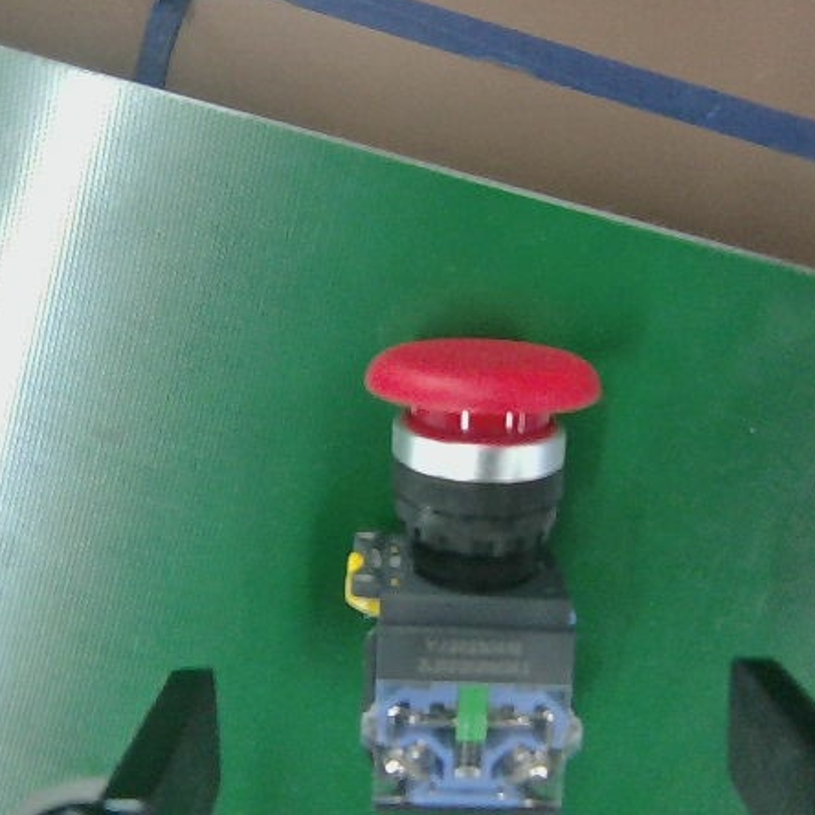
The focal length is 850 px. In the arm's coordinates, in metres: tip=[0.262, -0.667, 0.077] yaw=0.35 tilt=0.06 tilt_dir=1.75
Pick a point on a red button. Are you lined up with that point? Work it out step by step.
Red button: at (463, 388)
Spot straight below the gripper: (466, 681)
Gap right in the picture ~ -0.001 m
Gap up in the picture ~ 0.057 m
Picture right, in the arm's axes = (cos(yaw), sin(yaw)) = (cos(0.35), sin(0.35)) = (0.939, 0.343)
Picture up, in the arm's axes = (-sin(yaw), cos(yaw)) = (-0.343, 0.939)
Move = gap right * picture right + gap up * picture up = -0.001 * (0.939, 0.343) + 0.057 * (-0.343, 0.939) = (-0.020, 0.053) m
New position = tip + move = (0.262, -0.667) + (-0.020, 0.053) = (0.242, -0.614) m
Distance to move = sqrt((-0.020)**2 + 0.053**2) = 0.057 m
Lined up (within 0.02 m)? 0.057 >= 0.02, so no
